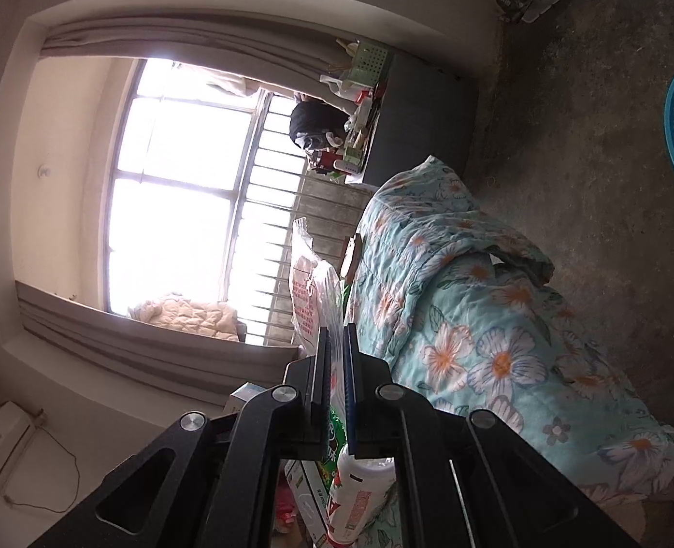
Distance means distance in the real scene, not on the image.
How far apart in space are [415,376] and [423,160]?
0.980m

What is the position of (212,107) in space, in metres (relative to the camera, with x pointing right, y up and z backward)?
(-1.103, 1.471, -2.175)

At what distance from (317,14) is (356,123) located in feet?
1.781

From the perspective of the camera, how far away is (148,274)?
2.556 metres

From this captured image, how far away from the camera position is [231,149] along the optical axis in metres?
2.333

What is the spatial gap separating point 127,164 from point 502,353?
317.7cm

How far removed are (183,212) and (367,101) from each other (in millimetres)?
2089

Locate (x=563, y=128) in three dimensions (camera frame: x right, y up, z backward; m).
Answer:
(0.640, 0.399, -0.577)

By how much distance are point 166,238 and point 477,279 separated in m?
2.851

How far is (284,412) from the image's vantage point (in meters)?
0.074

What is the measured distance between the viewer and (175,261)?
2554mm

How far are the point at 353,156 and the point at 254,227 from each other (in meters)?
1.512

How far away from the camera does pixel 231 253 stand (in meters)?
2.462

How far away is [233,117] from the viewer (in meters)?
2.232

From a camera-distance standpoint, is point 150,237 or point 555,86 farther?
point 150,237

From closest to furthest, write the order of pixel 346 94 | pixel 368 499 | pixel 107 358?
pixel 368 499 < pixel 346 94 < pixel 107 358

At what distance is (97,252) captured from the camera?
2324mm

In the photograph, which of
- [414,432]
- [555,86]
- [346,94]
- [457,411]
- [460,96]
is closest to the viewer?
[414,432]

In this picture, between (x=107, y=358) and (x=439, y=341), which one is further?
(x=107, y=358)

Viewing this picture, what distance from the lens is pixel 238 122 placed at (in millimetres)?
2257

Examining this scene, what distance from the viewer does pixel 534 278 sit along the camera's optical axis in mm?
329

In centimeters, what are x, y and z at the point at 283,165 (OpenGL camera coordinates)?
(-43.7, 88.3, -228.8)

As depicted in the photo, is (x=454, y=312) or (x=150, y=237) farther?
(x=150, y=237)
